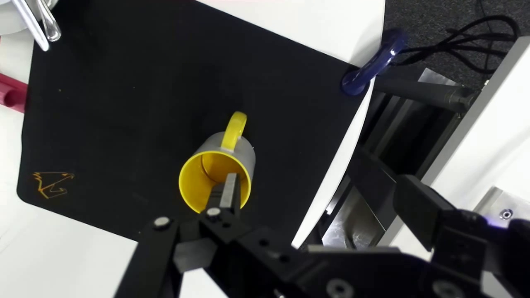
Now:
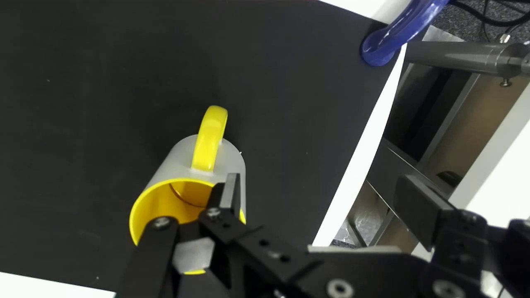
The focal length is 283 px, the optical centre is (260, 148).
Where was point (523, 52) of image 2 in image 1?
[467, 94]
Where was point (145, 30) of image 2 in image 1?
[199, 60]
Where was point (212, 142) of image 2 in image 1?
[235, 133]
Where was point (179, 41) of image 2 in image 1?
[220, 68]
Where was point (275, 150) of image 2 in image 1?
[278, 148]
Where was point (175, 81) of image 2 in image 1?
[214, 94]
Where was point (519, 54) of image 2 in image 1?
[465, 95]
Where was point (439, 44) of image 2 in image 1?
[419, 84]
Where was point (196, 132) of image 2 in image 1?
[224, 128]
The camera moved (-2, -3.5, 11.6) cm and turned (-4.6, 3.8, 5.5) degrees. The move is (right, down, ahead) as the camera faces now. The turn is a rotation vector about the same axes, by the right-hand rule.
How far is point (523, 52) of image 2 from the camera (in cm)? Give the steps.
Same point in image 1: (467, 94)
Lens distortion: small
With the camera's turn undone = (467, 94) rotated by (4.6, -3.8, -5.5) degrees = (436, 55)
Parallax in x = 436 − 523 = -87 px
Pixels from centre = 436 − 260 = 176 px
Depth = (focal length × move right − pixels from centre × move ahead) / parallax = (283 × (-2) − 176 × 11.6) / (-87) = (-566 − 2041.6) / (-87) = -2607.6 / (-87) = 30.0 cm
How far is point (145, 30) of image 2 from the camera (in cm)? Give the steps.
Same point in image 1: (199, 60)
Lens distortion: small
With the camera's turn undone = (199, 60) rotated by (4.6, -3.8, -5.5) degrees = (167, 40)
Parallax in x = 167 − 145 = 22 px
Pixels from centre = 167 − 260 = -93 px
Depth = (focal length × move right − pixels from centre × move ahead) / parallax = (283 × (-2) − (-93) × 11.6) / 22 = (-566 − (-1078.8)) / 22 = 512.8 / 22 = 23.3 cm
